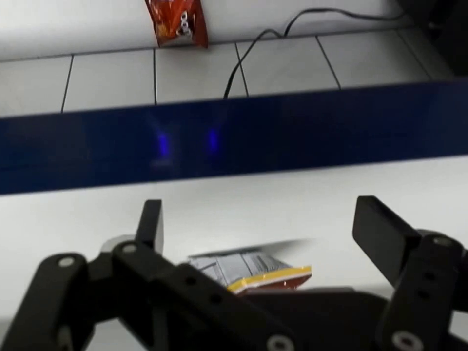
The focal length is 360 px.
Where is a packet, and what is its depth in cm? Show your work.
Position in the image: (178, 18)
Edge pixels: (153, 23), (204, 23)
Size in pixels = 204 - 153 = 51 px
Physical size ~ 11.6 cm
Distance = focal length * physical size / size in pixels = 360 * 11.6 / 51 = 81.9 cm
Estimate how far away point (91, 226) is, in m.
0.268
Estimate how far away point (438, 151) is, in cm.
23.2
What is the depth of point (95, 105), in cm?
77.9
